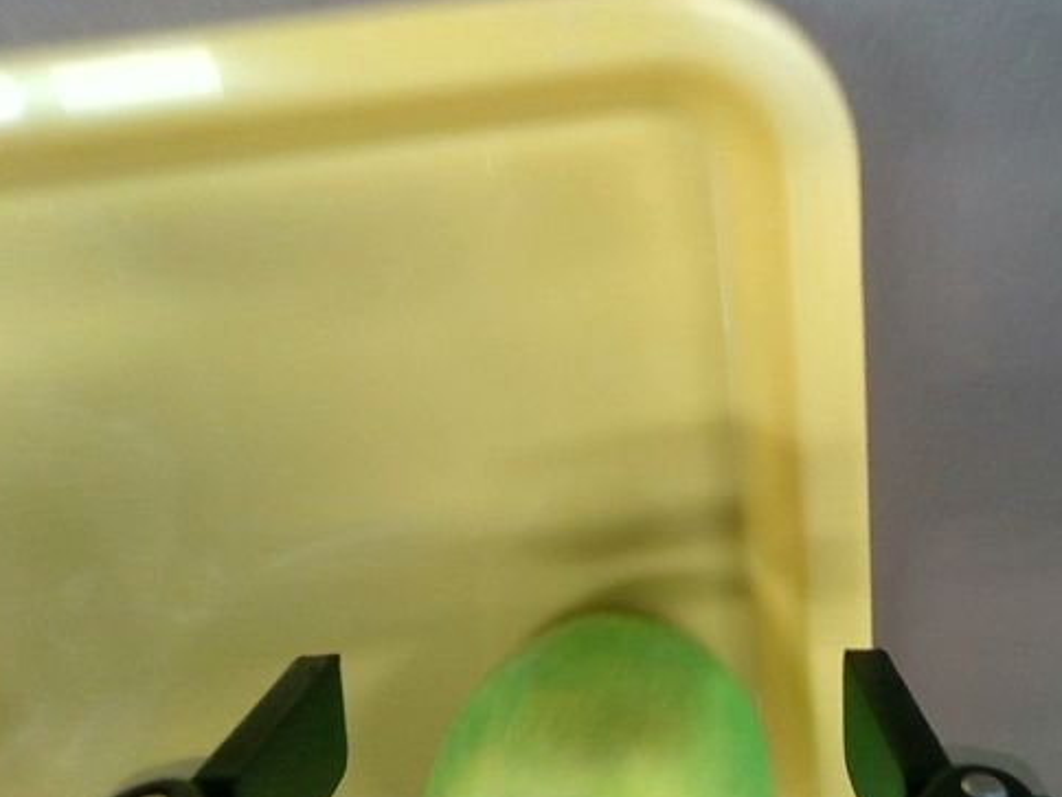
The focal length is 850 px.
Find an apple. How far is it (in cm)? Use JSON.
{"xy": [604, 762], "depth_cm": 15.8}
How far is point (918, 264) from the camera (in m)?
0.19
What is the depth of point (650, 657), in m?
0.19
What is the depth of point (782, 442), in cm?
18.0
